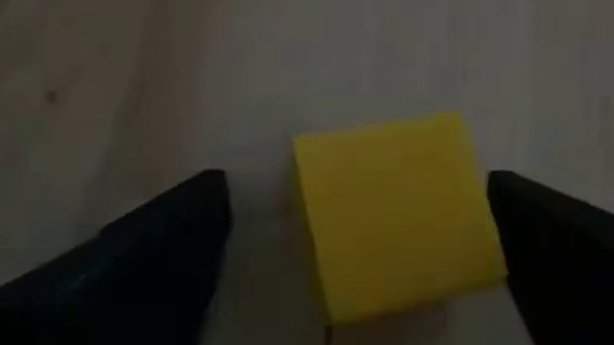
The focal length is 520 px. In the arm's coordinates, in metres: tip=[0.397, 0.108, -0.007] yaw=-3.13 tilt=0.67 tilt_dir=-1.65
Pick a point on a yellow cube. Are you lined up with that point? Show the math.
Yellow cube: at (395, 211)
Going straight down, the gripper lands at: (362, 190)
Offset right in the picture ~ 0.002 m
Offset up in the picture ~ -0.006 m
Picture right, in the arm's axes = (cos(yaw), sin(yaw)) = (cos(-3.13), sin(-3.13)) = (-1.000, -0.012)
Picture up, in the arm's axes = (-sin(yaw), cos(yaw)) = (0.012, -1.000)
Move = offset right * picture right + offset up * picture up = 0.002 * (-1.000, -0.012) + (-0.006) * (0.012, -1.000) = (-0.002, 0.006) m
Goal = tip + move = (0.397, 0.108) + (-0.002, 0.006) = (0.395, 0.114) m
Distance to move = sqrt((-0.002)**2 + 0.006**2) = 0.006 m
Lined up (within 0.02 m)? 0.006 < 0.02, so yes
